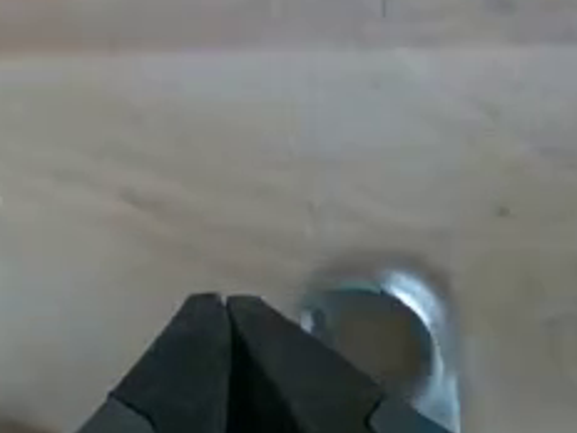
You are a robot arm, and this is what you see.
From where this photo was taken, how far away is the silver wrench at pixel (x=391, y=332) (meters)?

0.12 meters

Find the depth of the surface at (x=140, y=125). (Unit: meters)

0.14 meters

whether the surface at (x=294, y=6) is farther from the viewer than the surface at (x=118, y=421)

yes

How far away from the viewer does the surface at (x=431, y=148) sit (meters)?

0.12 meters

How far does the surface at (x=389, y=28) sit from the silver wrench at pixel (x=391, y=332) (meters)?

0.04 meters

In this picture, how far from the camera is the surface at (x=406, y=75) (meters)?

0.11 meters

